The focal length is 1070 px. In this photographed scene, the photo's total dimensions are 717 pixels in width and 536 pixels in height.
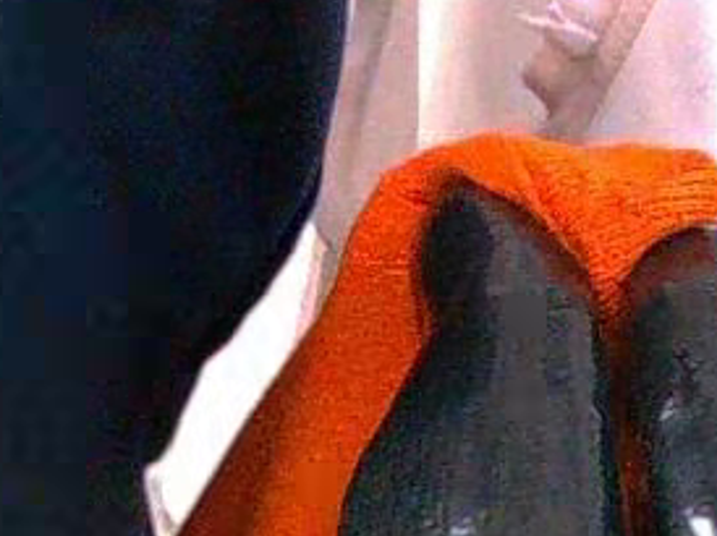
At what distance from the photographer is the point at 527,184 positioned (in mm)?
81

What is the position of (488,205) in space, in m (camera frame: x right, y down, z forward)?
(0.010, -0.005, 0.081)

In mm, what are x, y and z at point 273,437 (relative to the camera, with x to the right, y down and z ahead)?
(-8, 16, 104)

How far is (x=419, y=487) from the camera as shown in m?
0.06

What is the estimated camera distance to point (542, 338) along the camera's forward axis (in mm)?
66

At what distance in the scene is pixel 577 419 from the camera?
0.06 m

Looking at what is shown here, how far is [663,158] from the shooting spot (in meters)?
0.08

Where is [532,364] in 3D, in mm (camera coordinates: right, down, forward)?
(10, 6, 64)

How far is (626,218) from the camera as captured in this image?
0.257 ft

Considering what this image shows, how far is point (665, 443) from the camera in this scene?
0.198ft

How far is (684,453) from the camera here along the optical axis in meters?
0.06

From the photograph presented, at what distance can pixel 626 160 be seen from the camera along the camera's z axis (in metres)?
0.08
